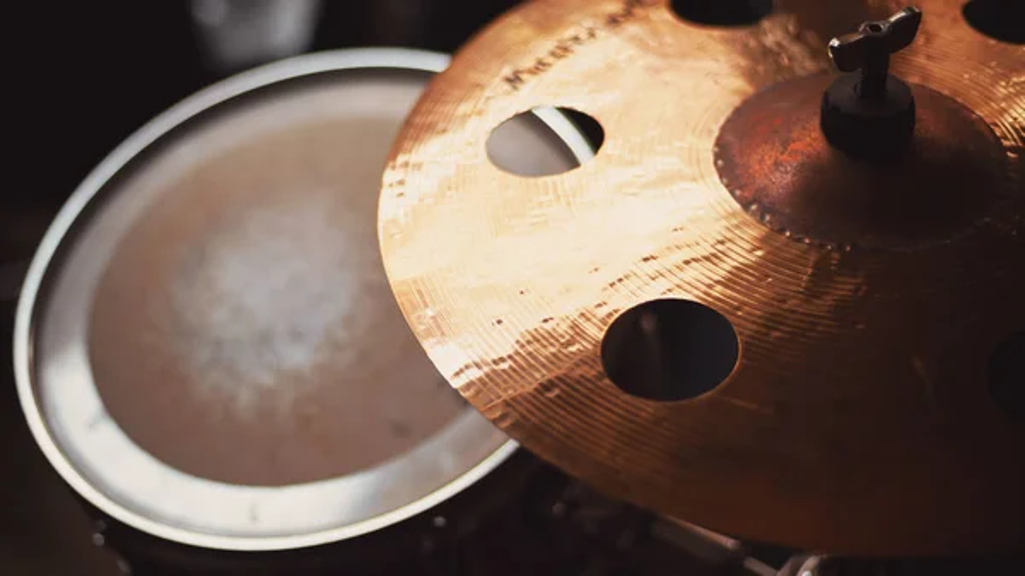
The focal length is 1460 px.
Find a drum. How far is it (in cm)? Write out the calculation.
Location: (251, 317)
Edges: (154, 537), (369, 50)
Apparent span = sqrt((369 - 154)^2 + (537 - 50)^2) = 532 px
Actual span: about 33.6 cm
Depth = focal length * actual span / apparent span = 1460 * 33.6 / 532 = 92.2 cm
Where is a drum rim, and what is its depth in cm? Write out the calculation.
Location: (101, 182)
Edges: (132, 525), (332, 53)
Apparent span = sqrt((332 - 132)^2 + (525 - 53)^2) = 513 px
Actual span: about 32.9 cm
Depth = focal length * actual span / apparent span = 1460 * 32.9 / 513 = 93.6 cm
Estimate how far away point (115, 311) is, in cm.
92.8
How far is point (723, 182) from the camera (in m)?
0.761
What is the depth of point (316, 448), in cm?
87.2
